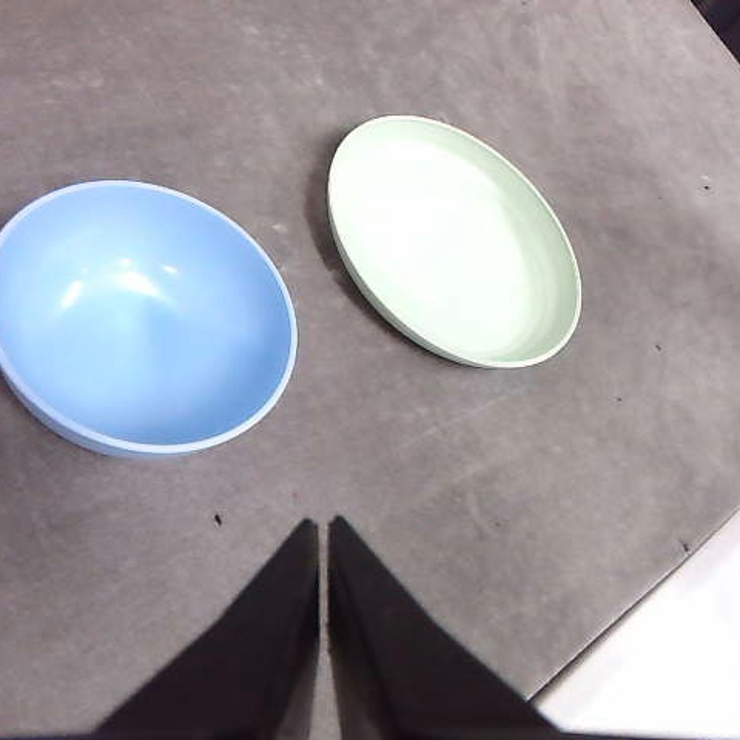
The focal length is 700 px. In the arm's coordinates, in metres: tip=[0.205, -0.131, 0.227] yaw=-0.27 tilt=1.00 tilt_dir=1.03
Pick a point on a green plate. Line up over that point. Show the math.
Green plate: pixel (455, 247)
Going straight down, the gripper lands at: (131, 708)
Offset right in the picture ~ 0.180 m
Offset up in the picture ~ 0.304 m
Picture right, in the arm's axes = (cos(yaw), sin(yaw)) = (cos(-0.27), sin(-0.27)) = (0.964, -0.267)
Picture up, in the arm's axes = (-sin(yaw), cos(yaw)) = (0.267, 0.964)
Move = offset right * picture right + offset up * picture up = 0.180 * (0.964, -0.267) + 0.304 * (0.267, 0.964) = (0.255, 0.245) m
New position = tip + move = (0.205, -0.131) + (0.255, 0.245) = (0.460, 0.114) m
Distance to move = sqrt(0.255**2 + 0.245**2) = 0.354 m
Lined up before moving (within 0.02 m)? 0.354 >= 0.02, so no
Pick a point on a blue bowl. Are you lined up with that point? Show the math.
Blue bowl: pixel (139, 319)
Going straight down, the gripper lands at: (131, 708)
Offset right in the picture ~ -0.025 m
Offset up in the picture ~ 0.174 m
Picture right, in the arm's axes = (cos(yaw), sin(yaw)) = (cos(-0.27), sin(-0.27)) = (0.964, -0.267)
Picture up, in the arm's axes = (-sin(yaw), cos(yaw)) = (0.267, 0.964)
Move = offset right * picture right + offset up * picture up = -0.025 * (0.964, -0.267) + 0.174 * (0.267, 0.964) = (0.022, 0.174) m
New position = tip + move = (0.205, -0.131) + (0.022, 0.174) = (0.227, 0.043) m
Distance to move = sqrt(0.022**2 + 0.174**2) = 0.175 m
Lined up (within 0.02 m)? 0.175 >= 0.02, so no
